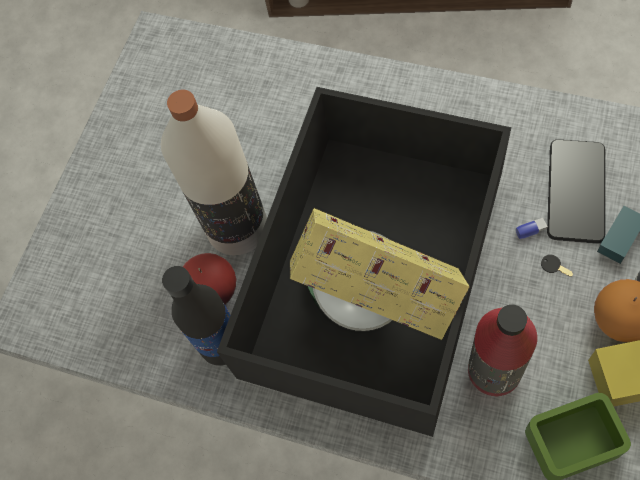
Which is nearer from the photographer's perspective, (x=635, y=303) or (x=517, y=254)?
(x=635, y=303)

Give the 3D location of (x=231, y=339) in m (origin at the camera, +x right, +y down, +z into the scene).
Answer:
(-0.104, 0.117, 0.966)

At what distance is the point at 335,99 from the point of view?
108.9 centimetres

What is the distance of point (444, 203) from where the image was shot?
1.131 metres

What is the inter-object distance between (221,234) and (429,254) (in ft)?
0.914

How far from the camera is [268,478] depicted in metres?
1.703

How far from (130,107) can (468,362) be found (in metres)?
0.635

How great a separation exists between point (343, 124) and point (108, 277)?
1.278ft

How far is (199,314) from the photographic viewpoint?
0.925m

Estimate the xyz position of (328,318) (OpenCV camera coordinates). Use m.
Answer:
(0.011, 0.103, 1.079)

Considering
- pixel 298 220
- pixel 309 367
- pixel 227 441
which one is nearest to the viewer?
pixel 309 367

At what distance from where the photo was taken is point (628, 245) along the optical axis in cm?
105.8

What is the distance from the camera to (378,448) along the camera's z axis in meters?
1.006

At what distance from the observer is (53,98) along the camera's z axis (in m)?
2.164

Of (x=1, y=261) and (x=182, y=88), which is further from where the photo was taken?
(x=1, y=261)

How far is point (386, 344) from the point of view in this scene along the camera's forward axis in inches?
41.58

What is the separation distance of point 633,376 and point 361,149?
476 millimetres
